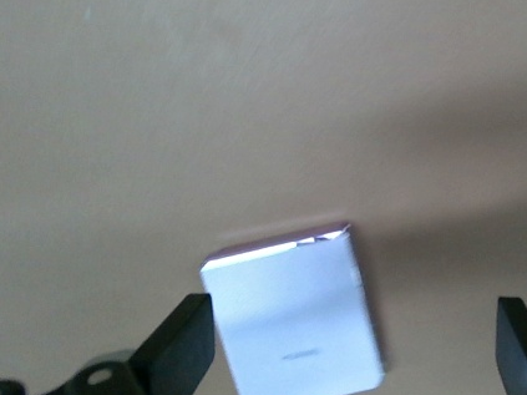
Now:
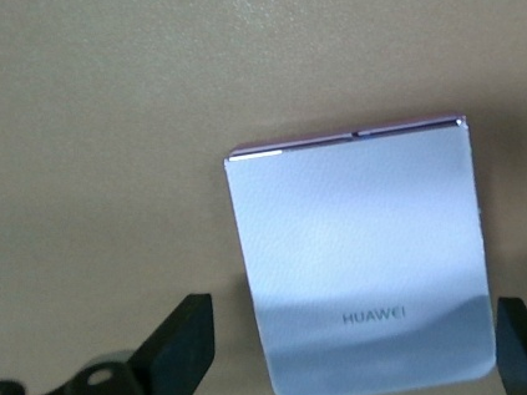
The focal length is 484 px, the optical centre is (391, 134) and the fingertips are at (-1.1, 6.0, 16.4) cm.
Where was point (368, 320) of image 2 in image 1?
[297, 358]
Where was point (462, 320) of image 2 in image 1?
[357, 355]
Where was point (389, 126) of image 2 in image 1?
[308, 237]
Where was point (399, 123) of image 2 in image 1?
[314, 233]
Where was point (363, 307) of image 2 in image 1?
[293, 349]
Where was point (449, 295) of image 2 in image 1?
[348, 340]
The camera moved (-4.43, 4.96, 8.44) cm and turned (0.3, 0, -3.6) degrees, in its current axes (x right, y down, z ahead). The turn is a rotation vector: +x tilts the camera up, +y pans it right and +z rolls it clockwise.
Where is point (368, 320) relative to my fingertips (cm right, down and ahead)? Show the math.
Match in image 1: (297, 358)
Lens distortion: small
With the camera's turn undone = (297, 358) rotated by (-0.3, 0, 3.6) degrees = (283, 355)
Disparity in x = 283 - 368 = -85 px
Pixels from centre = 283 - 391 = -108 px
Depth = (focal length * move right - pixels from centre * move ahead) / disparity = (484 * (-4.43) - (-108) * 8.44) / (-85) = (-2144.12 - (-911.52)) / (-85) = -1232.6 / (-85) = 14.5 cm
Right of the camera = (x - centre x) * depth / focal length = (368 - 391) * 14.5 / 484 = -0.7 cm
Down from the camera = (y - centre y) * depth / focal length = (320 - 134) * 14.5 / 484 = 5.6 cm
From the fingertips = (right, down, depth) - fingertips = (-0.7, 5.6, 14.5) - (-1.1, 6.0, 16.4) = (0.4, -0.4, -1.9) cm
If I closed now, would that point be between the fingertips? yes
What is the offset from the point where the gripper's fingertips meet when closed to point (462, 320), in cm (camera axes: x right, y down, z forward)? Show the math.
Match in image 1: (357, 355)
Lens distortion: small
With the camera's turn undone = (357, 355) rotated by (-0.3, 0, 3.6) degrees = (343, 355)
Disparity in x = 343 - 462 = -119 px
Pixels from centre = 343 - 391 = -48 px
Depth = (focal length * move right - pixels from centre * move ahead) / disparity = (484 * (-4.43) - (-48) * 8.44) / (-119) = (-2144.12 - (-405.12)) / (-119) = -1739 / (-119) = 14.6 cm
Right of the camera = (x - centre x) * depth / focal length = (462 - 391) * 14.6 / 484 = 2.1 cm
Down from the camera = (y - centre y) * depth / focal length = (320 - 134) * 14.6 / 484 = 5.6 cm
From the fingertips = (right, down, depth) - fingertips = (2.1, 5.6, 14.6) - (-1.1, 6.0, 16.4) = (3.2, -0.4, -1.8) cm
If I closed now, would that point be between the fingertips? maybe
